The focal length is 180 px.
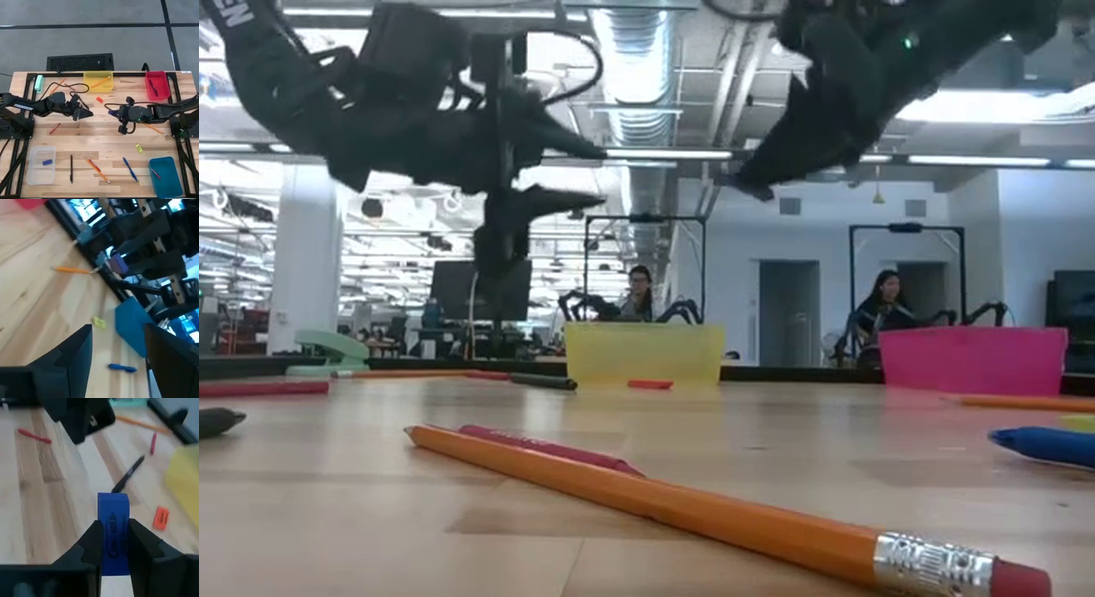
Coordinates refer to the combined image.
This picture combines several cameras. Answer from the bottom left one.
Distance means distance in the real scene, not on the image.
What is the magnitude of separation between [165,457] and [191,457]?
0.227 feet

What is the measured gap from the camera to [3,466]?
0.341 meters

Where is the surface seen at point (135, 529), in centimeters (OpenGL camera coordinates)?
(1.7, -1.5, -8.6)

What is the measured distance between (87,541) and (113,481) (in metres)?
0.294

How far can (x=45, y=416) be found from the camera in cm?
46.1

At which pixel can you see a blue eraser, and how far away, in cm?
[113, 511], 11.6 cm

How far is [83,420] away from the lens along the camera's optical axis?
193mm

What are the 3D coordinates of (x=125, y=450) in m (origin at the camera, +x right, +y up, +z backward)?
(0.061, 0.111, -0.426)

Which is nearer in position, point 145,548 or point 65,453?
point 145,548

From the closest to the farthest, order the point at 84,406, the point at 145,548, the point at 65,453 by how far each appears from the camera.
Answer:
1. the point at 145,548
2. the point at 84,406
3. the point at 65,453

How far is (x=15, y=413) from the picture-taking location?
448mm

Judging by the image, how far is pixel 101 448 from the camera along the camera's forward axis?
418 mm

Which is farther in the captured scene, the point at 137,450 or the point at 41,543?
the point at 137,450

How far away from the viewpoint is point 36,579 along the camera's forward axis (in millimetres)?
33

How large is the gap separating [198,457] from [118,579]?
293 millimetres

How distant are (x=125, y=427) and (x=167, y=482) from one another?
202 millimetres

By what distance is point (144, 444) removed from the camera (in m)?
0.449

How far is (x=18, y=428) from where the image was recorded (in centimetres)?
41.6
